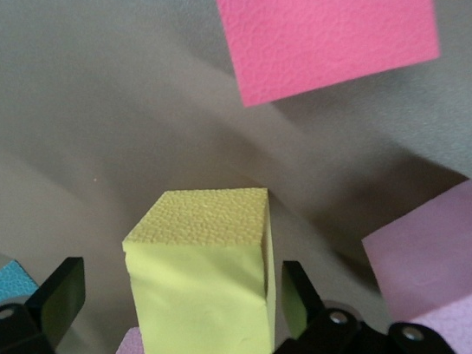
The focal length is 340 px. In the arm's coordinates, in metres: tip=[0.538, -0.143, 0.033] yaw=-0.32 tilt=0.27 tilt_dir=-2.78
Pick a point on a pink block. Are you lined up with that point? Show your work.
Pink block: pixel (320, 12)
Where the gripper would land: (183, 277)
Gap right in the image ≈ 0.054 m
Gap up in the image ≈ 0.116 m
Image right, in the arm's axes = (cos(yaw), sin(yaw)) = (cos(-0.32), sin(-0.32)) = (0.949, -0.315)
Image up, in the arm's axes = (-sin(yaw), cos(yaw)) = (0.315, 0.949)
Move = gap right * image right + gap up * image up = 0.054 * (0.949, -0.315) + 0.116 * (0.315, 0.949) = (0.088, 0.093) m
Target = tip + move = (0.538, -0.143) + (0.088, 0.093) = (0.626, -0.050) m
Distance to move = sqrt(0.088^2 + 0.093^2) = 0.128 m
Lined up (within 0.02 m)? 0.128 >= 0.02, so no
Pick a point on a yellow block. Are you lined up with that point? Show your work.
Yellow block: pixel (198, 259)
Where the gripper would land: (183, 277)
Gap right in the image ≈ 0.013 m
Gap up in the image ≈ 0.023 m
Image right, in the arm's axes = (cos(yaw), sin(yaw)) = (cos(-0.32), sin(-0.32)) = (0.949, -0.315)
Image up, in the arm's axes = (-sin(yaw), cos(yaw)) = (0.315, 0.949)
Move = gap right * image right + gap up * image up = 0.013 * (0.949, -0.315) + 0.023 * (0.315, 0.949) = (0.020, 0.018) m
Target = tip + move = (0.538, -0.143) + (0.020, 0.018) = (0.558, -0.125) m
Distance to move = sqrt(0.020^2 + 0.018^2) = 0.027 m
Lined up (within 0.02 m)? 0.027 >= 0.02, so no
